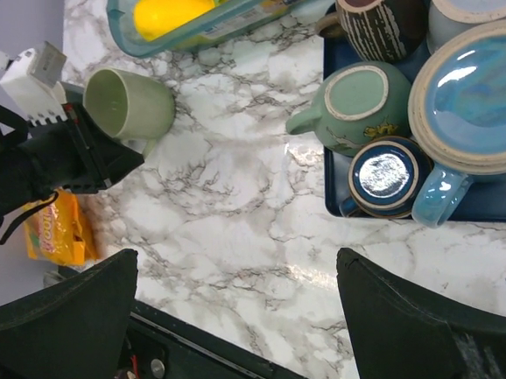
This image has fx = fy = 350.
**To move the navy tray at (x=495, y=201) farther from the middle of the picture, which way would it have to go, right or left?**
right

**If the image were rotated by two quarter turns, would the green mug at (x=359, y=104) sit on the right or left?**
left

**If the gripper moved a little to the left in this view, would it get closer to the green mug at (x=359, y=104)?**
no

